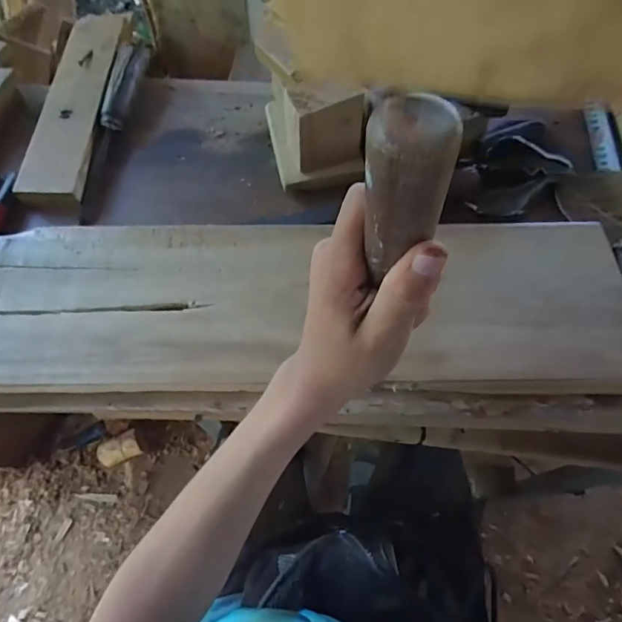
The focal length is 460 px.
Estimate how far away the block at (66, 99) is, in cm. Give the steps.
Edge pixels: (98, 15), (43, 205)
Actual span ≈ 21.2 cm
Span in the image = √((98 - 43)² + (205 - 15)²) = 198 px
Depth = focal length × actual span / span in the image = 460 × 21.2 / 198 = 49.3 cm
